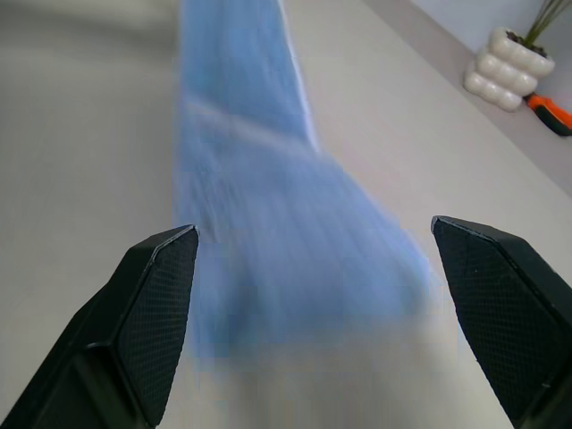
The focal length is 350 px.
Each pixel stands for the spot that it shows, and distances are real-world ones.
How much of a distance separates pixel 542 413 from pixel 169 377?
0.072m

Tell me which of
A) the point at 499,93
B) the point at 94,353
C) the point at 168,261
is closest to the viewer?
the point at 94,353

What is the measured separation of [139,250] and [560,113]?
0.658 m

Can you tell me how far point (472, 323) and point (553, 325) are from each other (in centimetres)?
2.5

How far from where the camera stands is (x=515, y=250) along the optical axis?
0.072 metres

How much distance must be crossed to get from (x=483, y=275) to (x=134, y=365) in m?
0.074

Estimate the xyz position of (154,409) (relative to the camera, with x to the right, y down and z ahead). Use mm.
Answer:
(-25, 39, 69)

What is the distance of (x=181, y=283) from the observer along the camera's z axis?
91 mm

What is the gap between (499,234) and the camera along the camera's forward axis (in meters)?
0.078

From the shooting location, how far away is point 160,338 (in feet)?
0.241

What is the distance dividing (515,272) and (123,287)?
0.246 ft

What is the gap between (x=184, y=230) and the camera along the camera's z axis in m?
0.096

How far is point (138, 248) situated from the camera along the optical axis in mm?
77

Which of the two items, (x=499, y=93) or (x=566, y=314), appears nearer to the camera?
(x=566, y=314)

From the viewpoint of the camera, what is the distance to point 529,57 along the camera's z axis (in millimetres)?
480

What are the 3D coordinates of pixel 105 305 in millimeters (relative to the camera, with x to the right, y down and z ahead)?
(-31, 16, 62)

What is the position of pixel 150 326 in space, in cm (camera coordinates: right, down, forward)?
(-2.6, 2.2, 6.9)

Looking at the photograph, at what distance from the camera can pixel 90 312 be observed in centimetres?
6.2

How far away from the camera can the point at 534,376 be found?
0.062m

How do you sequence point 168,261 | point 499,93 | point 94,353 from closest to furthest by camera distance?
1. point 94,353
2. point 168,261
3. point 499,93

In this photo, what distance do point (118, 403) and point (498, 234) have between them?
0.275ft

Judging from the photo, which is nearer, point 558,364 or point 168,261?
point 558,364
